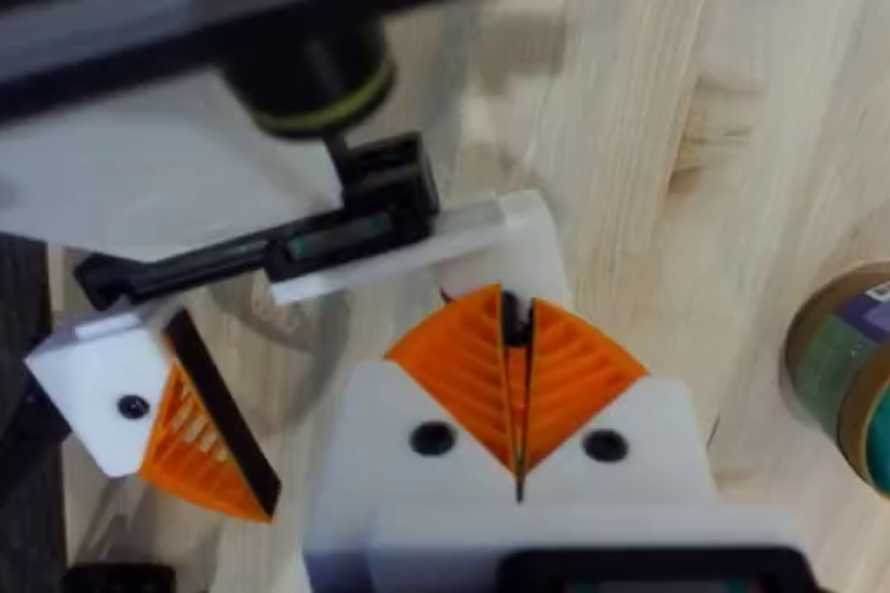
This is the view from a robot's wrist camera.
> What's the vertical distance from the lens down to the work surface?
14.4 inches
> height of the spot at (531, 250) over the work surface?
7.4 inches
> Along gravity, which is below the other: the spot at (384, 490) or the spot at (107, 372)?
the spot at (107, 372)
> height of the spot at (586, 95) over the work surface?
0.0 inches
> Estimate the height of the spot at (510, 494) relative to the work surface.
11.3 inches
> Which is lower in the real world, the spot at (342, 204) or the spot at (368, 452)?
the spot at (342, 204)
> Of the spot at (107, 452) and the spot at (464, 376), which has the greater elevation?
the spot at (464, 376)
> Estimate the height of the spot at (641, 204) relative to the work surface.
0.0 inches
